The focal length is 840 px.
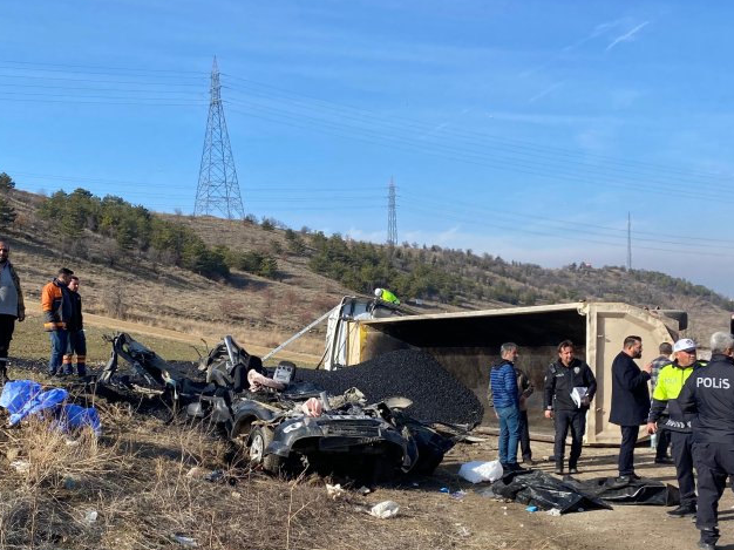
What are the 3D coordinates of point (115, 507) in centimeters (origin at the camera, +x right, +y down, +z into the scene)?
(-175, 161, 563)

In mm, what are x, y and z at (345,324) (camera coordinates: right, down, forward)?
(-430, 962, 16281)

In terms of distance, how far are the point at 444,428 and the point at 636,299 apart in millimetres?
60030

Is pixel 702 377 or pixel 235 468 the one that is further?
pixel 235 468

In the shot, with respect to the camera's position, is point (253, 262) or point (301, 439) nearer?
point (301, 439)

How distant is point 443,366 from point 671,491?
21.9 ft

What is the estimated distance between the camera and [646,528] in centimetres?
741

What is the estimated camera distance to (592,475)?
32.7 ft

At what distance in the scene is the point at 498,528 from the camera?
7.41m

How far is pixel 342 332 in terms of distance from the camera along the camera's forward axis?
16328mm

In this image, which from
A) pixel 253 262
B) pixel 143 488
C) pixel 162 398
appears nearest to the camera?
pixel 143 488

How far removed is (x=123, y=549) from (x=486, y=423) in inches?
367

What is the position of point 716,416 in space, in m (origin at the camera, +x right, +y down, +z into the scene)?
(2.66, 1.10, 6.64)

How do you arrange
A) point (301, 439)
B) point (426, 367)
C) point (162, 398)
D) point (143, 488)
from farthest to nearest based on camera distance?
point (426, 367) > point (162, 398) > point (301, 439) > point (143, 488)

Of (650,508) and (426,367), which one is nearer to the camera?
(650,508)

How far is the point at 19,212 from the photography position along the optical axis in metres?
52.6

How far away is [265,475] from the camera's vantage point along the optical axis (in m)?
8.27

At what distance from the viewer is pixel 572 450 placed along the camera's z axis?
998cm

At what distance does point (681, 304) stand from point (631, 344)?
65.3 metres

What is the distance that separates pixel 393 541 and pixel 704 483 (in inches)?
94.7

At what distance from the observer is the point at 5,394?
7.01m

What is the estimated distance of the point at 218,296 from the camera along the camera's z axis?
49.1 metres

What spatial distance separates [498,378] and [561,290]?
69717 millimetres
